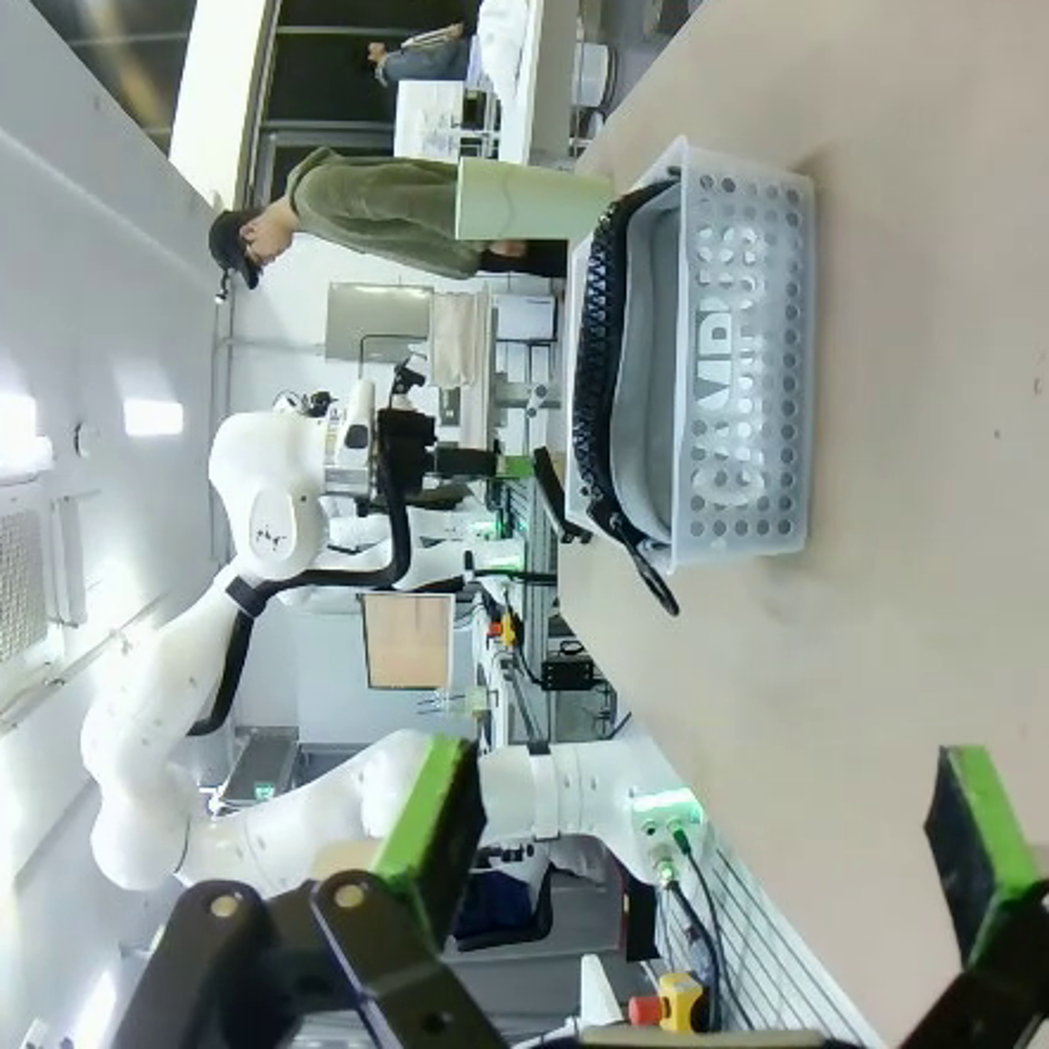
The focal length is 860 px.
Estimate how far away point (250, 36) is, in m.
4.117
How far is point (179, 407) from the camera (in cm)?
400.7
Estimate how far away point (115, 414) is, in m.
3.217
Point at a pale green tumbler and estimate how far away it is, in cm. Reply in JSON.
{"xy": [506, 200], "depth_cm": 82.5}
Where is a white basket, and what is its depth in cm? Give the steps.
Pixel: (729, 480)
Opposite edges: (715, 153), (715, 558)
Size in the image = 558 - 153 = 405 px
Real size: about 20.1 cm
Distance from the camera = focal length * real size / size in the image = 860 * 20.1 / 405 = 42.7 cm
